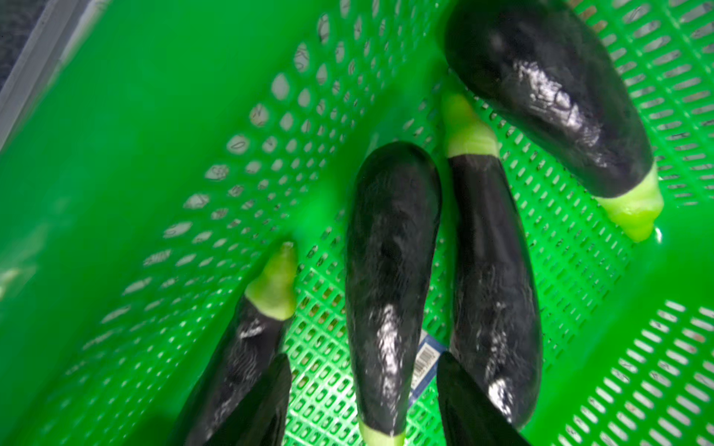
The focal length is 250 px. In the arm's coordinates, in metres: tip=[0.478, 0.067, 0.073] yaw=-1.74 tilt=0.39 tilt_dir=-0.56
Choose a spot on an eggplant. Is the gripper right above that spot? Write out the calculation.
Eggplant: pixel (526, 56)
Going straight down, the gripper lands at: (356, 345)
Error right in the image ≈ 0.064 m
Error up in the image ≈ 0.108 m
Image right, in the arm's axes = (cos(yaw), sin(yaw)) = (cos(-1.74), sin(-1.74)) = (-0.168, -0.986)
Image up, in the arm's axes = (-sin(yaw), cos(yaw)) = (0.986, -0.168)
Move = error right × image right + error up × image up = 0.064 × (-0.168, -0.986) + 0.108 × (0.986, -0.168) = (0.096, -0.081) m
Target = tip + move = (0.478, 0.067) + (0.096, -0.081) = (0.574, -0.014) m
Distance to move = √(0.096² + (-0.081)²) = 0.126 m
Lined up (within 0.02 m)? 0.126 ≥ 0.02, so no
